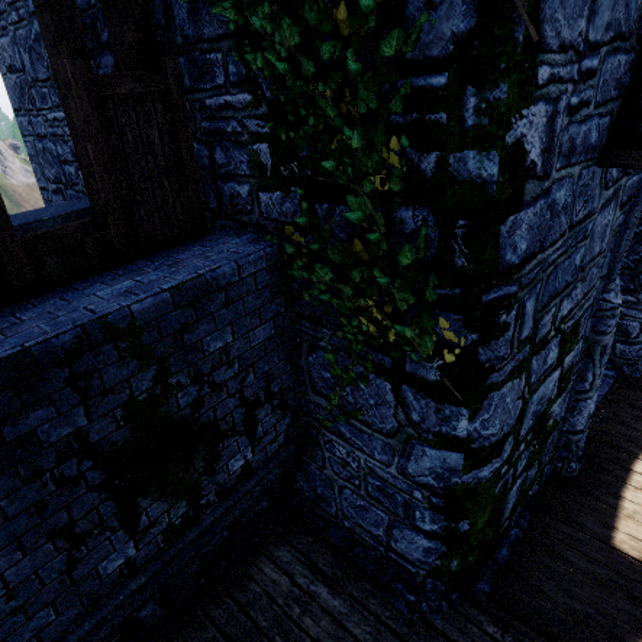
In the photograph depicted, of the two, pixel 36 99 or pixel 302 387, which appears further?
pixel 36 99

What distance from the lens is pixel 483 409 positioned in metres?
4.22

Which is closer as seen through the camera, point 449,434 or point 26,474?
point 26,474

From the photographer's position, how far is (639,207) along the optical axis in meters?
5.91

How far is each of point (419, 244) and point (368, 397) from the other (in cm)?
179

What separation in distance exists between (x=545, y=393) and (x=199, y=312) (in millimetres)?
4004

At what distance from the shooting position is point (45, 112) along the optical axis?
767 cm

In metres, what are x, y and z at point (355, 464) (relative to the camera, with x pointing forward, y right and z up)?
(5.36, 0.38, -1.67)

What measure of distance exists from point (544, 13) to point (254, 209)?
9.52 feet

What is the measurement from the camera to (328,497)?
605 centimetres

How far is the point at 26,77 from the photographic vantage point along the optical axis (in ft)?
25.2

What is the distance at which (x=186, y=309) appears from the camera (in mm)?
3889

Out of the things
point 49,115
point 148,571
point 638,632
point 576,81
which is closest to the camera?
point 576,81

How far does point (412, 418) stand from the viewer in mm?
4475

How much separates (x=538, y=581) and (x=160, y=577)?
14.4ft

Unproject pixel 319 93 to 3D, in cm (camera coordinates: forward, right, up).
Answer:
(370, -3, 177)

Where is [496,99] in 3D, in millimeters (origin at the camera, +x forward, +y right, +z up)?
(3078, 1091, 1393)

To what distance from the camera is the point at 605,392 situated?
8804mm

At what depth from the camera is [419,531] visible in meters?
5.03

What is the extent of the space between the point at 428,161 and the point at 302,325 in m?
2.26

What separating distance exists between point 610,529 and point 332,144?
605cm

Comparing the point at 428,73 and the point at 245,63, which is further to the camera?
the point at 245,63

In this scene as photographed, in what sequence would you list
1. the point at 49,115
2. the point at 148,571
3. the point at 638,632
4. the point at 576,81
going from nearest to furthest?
the point at 576,81 < the point at 148,571 < the point at 638,632 < the point at 49,115
